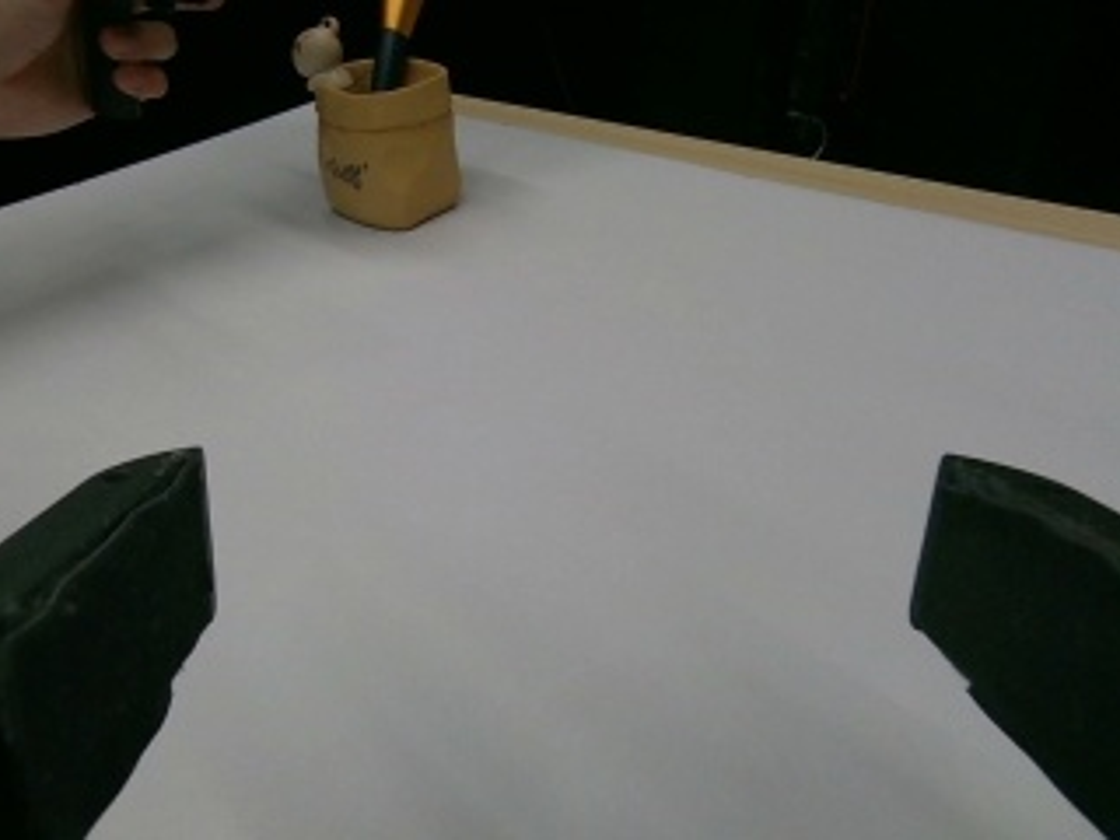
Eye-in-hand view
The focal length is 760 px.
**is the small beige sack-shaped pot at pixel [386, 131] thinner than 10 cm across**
Yep

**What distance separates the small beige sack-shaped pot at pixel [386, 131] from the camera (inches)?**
15.8 in.

